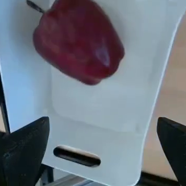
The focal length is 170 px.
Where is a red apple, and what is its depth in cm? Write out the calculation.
Position in the image: (78, 41)
Edges: (34, 46), (117, 34)
Span in pixels = √((117 − 34)² + (46 − 34)²) = 84 px
Actual span ≈ 7.6 cm
Distance = focal length × actual span ÷ span in pixels = 170 × 7.6 ÷ 84 = 15.4 cm
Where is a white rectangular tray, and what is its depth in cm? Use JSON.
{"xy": [80, 111], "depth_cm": 22.6}
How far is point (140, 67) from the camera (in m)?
0.192
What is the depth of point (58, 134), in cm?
21.3
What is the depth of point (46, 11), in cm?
14.4
